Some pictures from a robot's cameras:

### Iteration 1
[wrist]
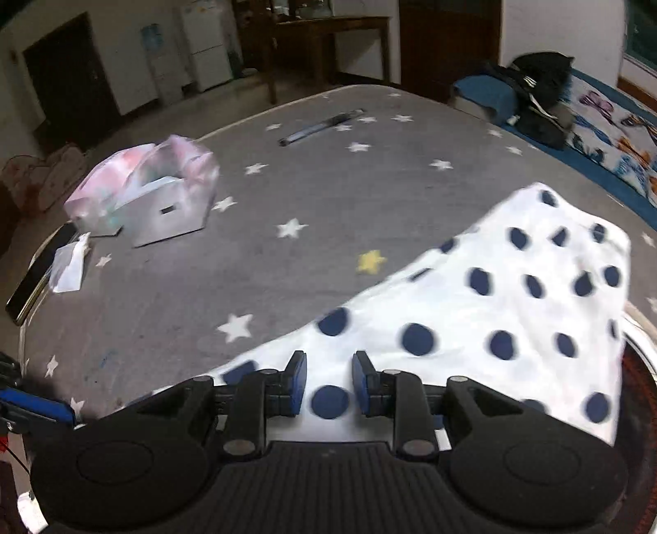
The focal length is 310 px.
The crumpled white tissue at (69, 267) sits 24 centimetres from the camera.
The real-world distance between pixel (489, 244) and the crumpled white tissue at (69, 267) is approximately 39 centimetres.
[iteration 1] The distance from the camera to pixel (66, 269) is 24 centimetres.

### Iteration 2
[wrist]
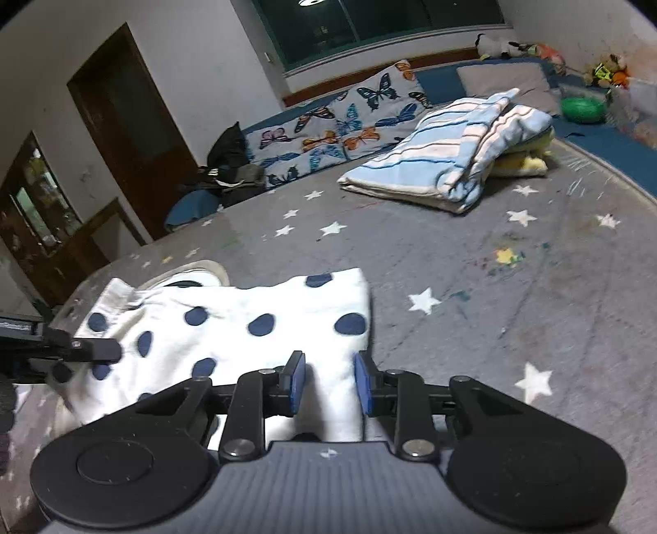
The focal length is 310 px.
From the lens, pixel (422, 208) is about 29 centimetres away.
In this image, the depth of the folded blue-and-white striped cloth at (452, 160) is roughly 26 centimetres.
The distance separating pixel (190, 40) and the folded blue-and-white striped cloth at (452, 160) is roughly 219 centimetres.
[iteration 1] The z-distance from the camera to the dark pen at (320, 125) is 37 centimetres.
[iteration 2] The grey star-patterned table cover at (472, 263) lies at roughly 21 centimetres from the camera.
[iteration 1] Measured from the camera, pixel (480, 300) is 18 centimetres away.
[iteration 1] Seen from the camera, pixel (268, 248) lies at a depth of 24 centimetres.
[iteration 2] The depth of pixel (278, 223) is 39 centimetres.
